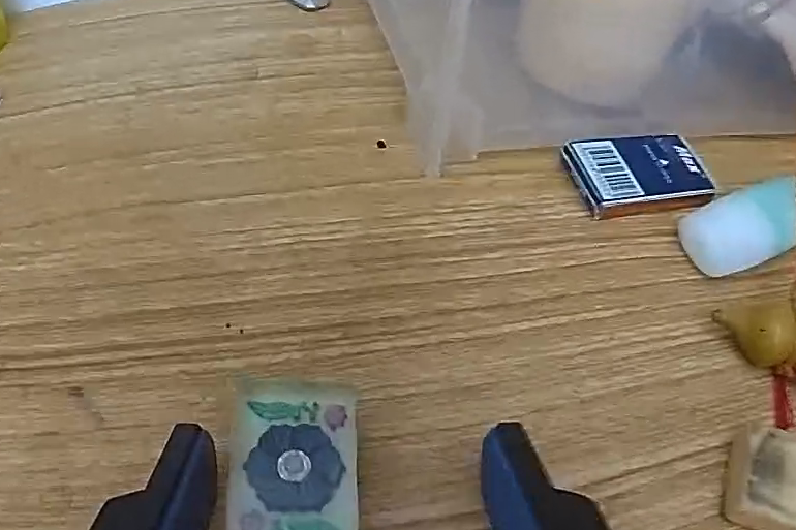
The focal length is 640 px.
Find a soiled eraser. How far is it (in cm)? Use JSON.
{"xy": [294, 494], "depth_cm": 11.7}
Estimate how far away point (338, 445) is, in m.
0.12
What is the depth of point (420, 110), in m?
0.18
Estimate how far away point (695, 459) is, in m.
0.13
